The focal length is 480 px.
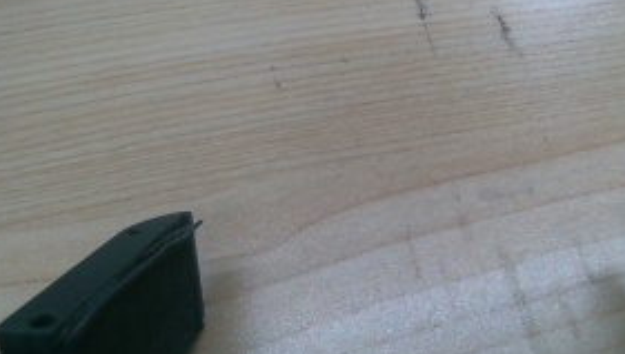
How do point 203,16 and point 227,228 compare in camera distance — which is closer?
point 227,228

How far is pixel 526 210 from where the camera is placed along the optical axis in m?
0.108

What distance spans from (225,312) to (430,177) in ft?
0.185

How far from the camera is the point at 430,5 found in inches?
5.53

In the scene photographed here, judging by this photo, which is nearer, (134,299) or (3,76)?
(134,299)

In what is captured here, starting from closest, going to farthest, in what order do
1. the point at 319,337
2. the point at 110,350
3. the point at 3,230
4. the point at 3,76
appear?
the point at 110,350
the point at 319,337
the point at 3,230
the point at 3,76

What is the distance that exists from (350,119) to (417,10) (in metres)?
0.042

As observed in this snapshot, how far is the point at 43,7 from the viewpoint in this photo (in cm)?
15.6

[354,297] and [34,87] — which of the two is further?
[34,87]

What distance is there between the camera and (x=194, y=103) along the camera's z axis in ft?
0.437

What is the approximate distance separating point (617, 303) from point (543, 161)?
3.7 cm

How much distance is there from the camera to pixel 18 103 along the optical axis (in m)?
0.140

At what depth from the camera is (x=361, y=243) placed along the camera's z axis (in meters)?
0.109

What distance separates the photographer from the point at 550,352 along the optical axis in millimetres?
93

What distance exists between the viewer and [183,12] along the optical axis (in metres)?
0.149

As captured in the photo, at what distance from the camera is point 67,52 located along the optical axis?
0.147 m

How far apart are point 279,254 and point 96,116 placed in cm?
6.4

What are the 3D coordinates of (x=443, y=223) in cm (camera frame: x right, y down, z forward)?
(3.1, 1.1, 10.9)

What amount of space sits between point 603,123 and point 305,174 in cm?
7.7

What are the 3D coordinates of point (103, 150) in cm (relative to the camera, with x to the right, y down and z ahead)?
(-5.2, -0.6, 13.0)

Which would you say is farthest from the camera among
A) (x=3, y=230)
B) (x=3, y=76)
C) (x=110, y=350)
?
(x=3, y=76)

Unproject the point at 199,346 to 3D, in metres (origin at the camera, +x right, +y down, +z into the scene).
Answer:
(-0.024, 0.036, 0.103)
